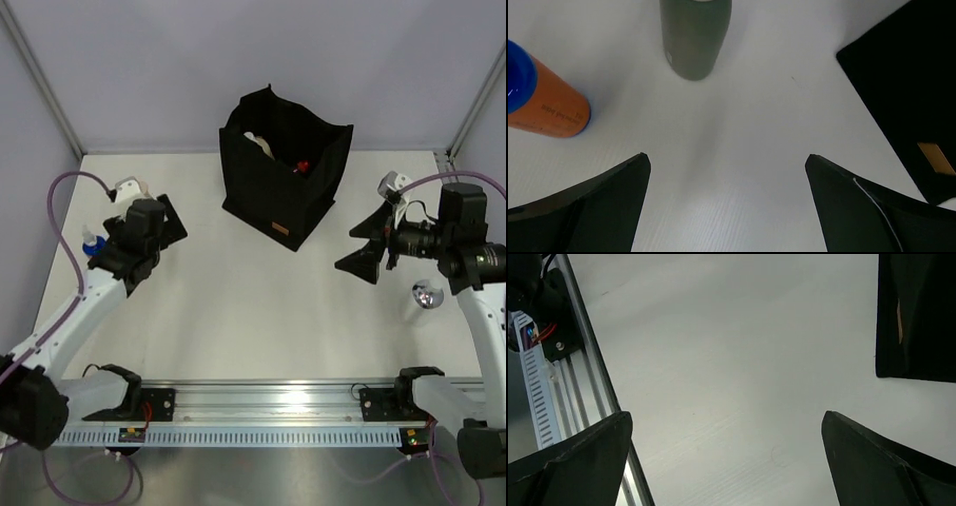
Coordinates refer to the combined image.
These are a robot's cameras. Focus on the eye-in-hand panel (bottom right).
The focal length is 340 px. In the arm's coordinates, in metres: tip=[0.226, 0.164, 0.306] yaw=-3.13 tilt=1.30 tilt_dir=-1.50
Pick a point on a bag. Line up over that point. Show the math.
Bag: pixel (943, 277)
Going straight down, the gripper lands at: (781, 489)
Offset right in the picture ≈ 0.141 m
Offset up in the picture ≈ 0.119 m
Picture right, in the arm's axes = (cos(yaw), sin(yaw)) = (cos(-3.13), sin(-3.13)) = (-1.000, -0.012)
Picture up, in the arm's axes = (-sin(yaw), cos(yaw)) = (0.012, -1.000)
Move = offset right * picture right + offset up * picture up = 0.141 * (-1.000, -0.012) + 0.119 * (0.012, -1.000) = (-0.140, -0.121) m
New position = tip + move = (0.226, 0.164) + (-0.140, -0.121) = (0.086, 0.043) m
Length of the move = sqrt((-0.140)^2 + (-0.121)^2) = 0.185 m
Already lined up (within 0.02 m)? 0.185 >= 0.02, so no
